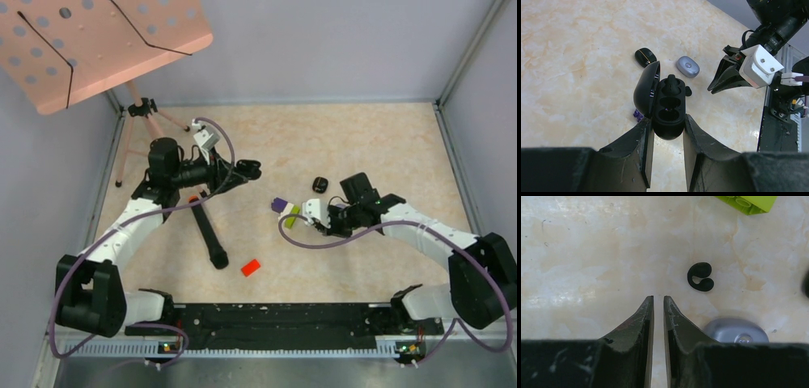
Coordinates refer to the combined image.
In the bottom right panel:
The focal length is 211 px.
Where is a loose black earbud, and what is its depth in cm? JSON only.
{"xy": [700, 276], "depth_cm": 18.6}
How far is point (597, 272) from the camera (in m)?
0.180
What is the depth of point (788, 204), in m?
0.192
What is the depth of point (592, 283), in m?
0.181
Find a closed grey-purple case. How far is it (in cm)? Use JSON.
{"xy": [735, 330], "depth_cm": 18.3}
